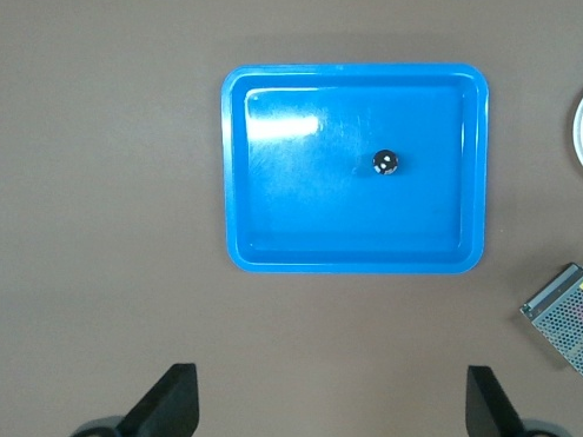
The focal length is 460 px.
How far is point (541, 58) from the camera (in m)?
0.587
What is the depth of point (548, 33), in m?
0.583
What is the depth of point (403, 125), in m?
0.601
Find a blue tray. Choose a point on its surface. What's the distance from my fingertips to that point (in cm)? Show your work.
Where the fingertips would meet: pixel (331, 390), depth: about 16.4 cm
Blue tray: pixel (311, 206), depth: about 61.7 cm
Forward = object depth - fingertip depth = 61.7 - 16.4 = 45.3 cm
Right of the fingertips: about -5.6 cm
Down from the fingertips: about -7.8 cm
Distance = sqrt(forward^2 + right^2 + down^2) = sqrt(45.3^2 + (-5.6)^2 + (-7.8)^2) = 46.3 cm
